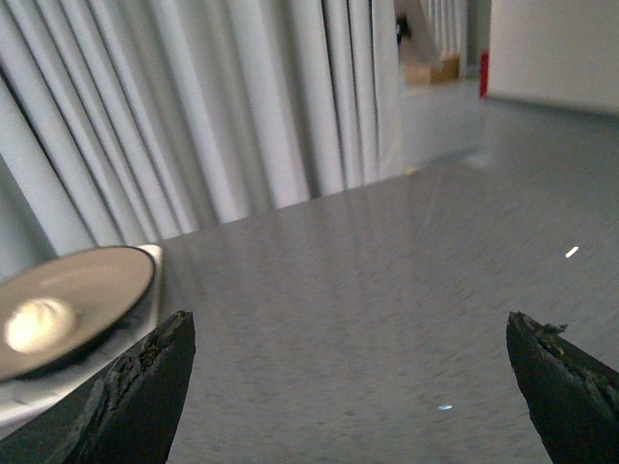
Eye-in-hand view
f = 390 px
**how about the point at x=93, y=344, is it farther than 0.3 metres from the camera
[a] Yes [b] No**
[a] Yes

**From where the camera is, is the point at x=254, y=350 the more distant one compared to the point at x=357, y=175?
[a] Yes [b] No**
[b] No

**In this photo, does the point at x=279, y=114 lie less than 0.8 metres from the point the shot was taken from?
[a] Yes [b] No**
[a] Yes

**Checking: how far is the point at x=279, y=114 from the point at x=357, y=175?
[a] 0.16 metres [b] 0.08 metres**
[a] 0.16 metres

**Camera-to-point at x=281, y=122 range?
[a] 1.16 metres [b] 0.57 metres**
[b] 0.57 metres

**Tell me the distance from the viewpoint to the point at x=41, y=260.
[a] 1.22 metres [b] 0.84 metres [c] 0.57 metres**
[c] 0.57 metres

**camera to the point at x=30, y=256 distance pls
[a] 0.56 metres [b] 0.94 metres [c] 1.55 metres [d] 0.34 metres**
[a] 0.56 metres

